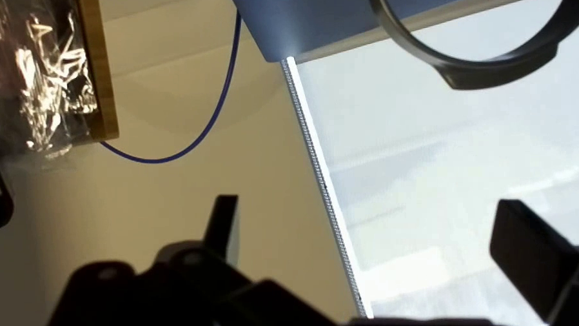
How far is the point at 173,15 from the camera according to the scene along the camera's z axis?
861 mm

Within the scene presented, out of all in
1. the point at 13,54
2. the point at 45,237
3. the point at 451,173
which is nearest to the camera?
the point at 13,54

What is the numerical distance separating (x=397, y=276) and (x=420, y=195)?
0.159m

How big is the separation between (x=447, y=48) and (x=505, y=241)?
2.915 feet

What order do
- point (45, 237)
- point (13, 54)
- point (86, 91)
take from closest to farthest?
1. point (13, 54)
2. point (86, 91)
3. point (45, 237)

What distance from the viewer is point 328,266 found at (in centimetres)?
80.3

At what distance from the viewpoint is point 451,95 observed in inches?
37.36

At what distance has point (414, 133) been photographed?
93.2cm

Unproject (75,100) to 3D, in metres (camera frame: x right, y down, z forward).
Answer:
(-0.116, -0.034, 0.252)

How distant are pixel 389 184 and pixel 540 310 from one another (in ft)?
2.588

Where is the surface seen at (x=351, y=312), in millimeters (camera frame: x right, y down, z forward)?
(103, 251, 796)

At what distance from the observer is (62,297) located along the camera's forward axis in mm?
99

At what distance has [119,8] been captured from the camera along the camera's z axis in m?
0.831

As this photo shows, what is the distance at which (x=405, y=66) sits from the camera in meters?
0.956

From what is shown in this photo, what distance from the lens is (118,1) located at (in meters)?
0.809

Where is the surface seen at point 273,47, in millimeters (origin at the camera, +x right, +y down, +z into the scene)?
(-15, -101, 414)

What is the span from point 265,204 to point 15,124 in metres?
0.587

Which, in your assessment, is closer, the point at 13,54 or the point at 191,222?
the point at 13,54

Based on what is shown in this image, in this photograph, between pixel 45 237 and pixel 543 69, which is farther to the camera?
pixel 543 69

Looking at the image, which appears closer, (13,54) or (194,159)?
(13,54)

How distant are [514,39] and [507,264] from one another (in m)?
0.954

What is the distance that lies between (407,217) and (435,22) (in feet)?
1.316

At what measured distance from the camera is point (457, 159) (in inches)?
36.49
